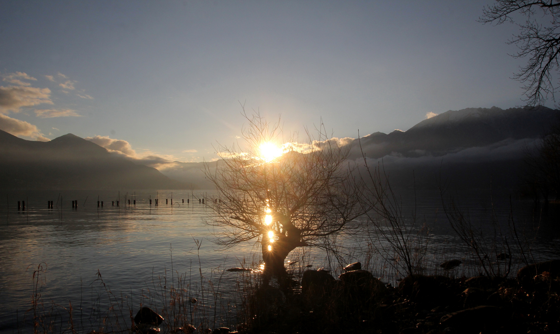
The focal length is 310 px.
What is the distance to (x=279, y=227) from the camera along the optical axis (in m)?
14.5

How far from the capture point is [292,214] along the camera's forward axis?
14227 mm

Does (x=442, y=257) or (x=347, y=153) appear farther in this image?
(x=442, y=257)

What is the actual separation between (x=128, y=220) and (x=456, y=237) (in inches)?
1742

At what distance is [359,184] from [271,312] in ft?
15.4

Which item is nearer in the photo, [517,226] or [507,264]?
[507,264]

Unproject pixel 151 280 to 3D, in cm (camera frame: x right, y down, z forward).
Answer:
(-655, 579, 1573)

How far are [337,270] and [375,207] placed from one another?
6976 millimetres

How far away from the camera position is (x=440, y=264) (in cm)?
1722

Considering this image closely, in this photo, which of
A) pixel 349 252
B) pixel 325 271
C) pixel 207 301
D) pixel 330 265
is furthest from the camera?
pixel 349 252

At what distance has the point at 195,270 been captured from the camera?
18.0 m

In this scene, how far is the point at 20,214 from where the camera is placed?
52094 mm

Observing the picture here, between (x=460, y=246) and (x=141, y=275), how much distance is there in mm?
23821

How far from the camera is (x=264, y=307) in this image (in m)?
9.02

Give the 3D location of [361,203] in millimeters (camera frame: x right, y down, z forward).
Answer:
(3093, 1386, 11633)

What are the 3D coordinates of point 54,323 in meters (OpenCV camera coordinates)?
(-7.45, 5.20, 10.19)

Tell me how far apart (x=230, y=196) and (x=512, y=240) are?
2789 cm

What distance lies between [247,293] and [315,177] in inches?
217

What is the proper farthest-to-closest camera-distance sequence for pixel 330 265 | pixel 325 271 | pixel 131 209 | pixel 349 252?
pixel 131 209 > pixel 349 252 > pixel 330 265 > pixel 325 271

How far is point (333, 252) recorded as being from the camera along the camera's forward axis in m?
13.5

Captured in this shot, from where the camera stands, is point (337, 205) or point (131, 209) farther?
point (131, 209)

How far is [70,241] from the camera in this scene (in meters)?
27.6

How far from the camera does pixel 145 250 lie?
23828 mm
